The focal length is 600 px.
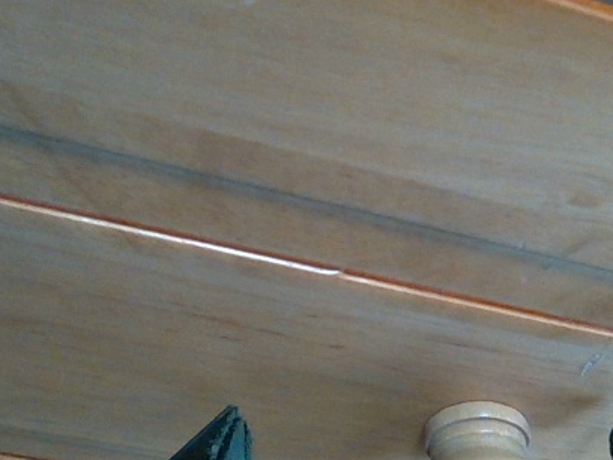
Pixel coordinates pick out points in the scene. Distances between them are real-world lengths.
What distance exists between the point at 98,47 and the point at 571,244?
2.34 inches

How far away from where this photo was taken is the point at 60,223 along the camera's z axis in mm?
81

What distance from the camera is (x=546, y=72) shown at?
6.1cm

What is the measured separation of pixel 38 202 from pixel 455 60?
0.054m

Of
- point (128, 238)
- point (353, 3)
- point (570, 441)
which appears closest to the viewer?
point (353, 3)

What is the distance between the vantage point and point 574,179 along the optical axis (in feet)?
0.224

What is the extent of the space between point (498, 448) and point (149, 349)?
5.8cm

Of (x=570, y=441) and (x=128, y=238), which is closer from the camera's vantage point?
(x=128, y=238)

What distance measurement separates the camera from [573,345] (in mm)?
86

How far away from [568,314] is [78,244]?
2.71 inches

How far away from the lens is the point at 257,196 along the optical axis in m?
0.075

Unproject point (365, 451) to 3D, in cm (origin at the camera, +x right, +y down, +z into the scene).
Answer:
(1.1, 4.2, 11.0)

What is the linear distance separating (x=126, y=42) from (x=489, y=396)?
7.4cm

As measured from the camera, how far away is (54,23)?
6.4 centimetres

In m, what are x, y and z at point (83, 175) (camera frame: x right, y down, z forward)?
(-0.027, -0.006, 0.076)

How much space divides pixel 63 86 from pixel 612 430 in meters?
0.095

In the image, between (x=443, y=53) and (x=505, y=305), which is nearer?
(x=443, y=53)

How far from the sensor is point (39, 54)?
0.218ft

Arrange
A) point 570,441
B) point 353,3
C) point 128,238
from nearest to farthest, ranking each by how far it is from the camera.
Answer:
point 353,3 < point 128,238 < point 570,441

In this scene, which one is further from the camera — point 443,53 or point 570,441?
point 570,441

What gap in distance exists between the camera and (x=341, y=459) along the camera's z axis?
0.369 feet

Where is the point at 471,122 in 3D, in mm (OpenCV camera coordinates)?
(18, -12, 66)

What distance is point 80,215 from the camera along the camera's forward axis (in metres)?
0.080
